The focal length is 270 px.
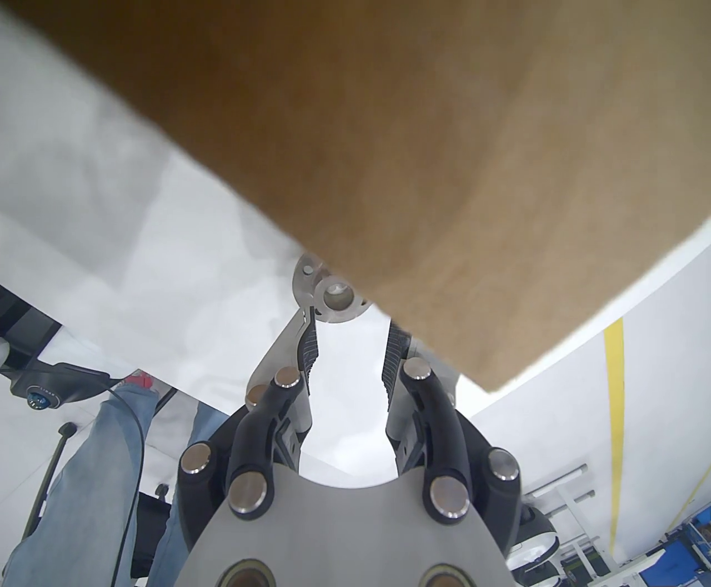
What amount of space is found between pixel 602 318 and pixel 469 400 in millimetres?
141

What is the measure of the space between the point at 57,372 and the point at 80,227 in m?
0.490

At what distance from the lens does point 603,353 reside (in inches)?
48.49

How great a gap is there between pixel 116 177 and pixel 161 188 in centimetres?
2.4

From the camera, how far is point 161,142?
0.138m

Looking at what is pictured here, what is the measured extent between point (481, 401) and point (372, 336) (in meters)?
0.138

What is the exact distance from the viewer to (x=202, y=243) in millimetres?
167

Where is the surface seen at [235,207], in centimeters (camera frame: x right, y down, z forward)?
(-7.0, -5.3, 15.9)

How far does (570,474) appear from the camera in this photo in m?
1.667

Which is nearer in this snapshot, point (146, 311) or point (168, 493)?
point (146, 311)

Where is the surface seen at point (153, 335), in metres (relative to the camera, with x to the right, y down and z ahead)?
(-0.140, 0.027, 0.189)

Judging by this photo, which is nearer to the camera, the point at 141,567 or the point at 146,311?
the point at 146,311

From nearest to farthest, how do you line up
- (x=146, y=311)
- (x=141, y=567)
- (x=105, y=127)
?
(x=105, y=127)
(x=146, y=311)
(x=141, y=567)

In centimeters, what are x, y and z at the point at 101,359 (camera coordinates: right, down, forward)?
(-44.0, 10.8, 46.0)

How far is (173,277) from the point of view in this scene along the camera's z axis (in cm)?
17.4

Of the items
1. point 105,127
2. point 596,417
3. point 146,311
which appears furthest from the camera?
point 596,417

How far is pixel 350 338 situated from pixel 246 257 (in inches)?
3.96

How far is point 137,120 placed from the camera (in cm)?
13.2

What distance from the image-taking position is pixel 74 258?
160mm

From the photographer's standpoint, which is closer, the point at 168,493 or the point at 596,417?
the point at 168,493

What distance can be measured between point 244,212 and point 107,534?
53.9 centimetres

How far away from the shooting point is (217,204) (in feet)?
0.516

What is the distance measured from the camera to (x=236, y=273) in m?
0.179
